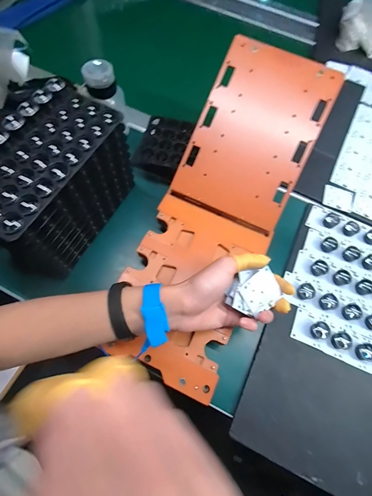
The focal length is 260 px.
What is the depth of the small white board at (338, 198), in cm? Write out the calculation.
Endpoints: (323, 194), (353, 203)
Real span ≈ 5.3 cm
Span in pixels = √((353 − 323)² + (203 − 194)²) = 31 px
Distance from the camera = focal length × real span ÷ span in pixels = 260 × 5.3 ÷ 31 = 44.5 cm
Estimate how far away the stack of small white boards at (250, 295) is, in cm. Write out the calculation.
Endpoints: (225, 303), (275, 276)
Real span ≈ 6.6 cm
Span in pixels = √((275 − 225)² + (303 − 276)²) = 57 px
Distance from the camera = focal length × real span ÷ span in pixels = 260 × 6.6 ÷ 57 = 30.1 cm
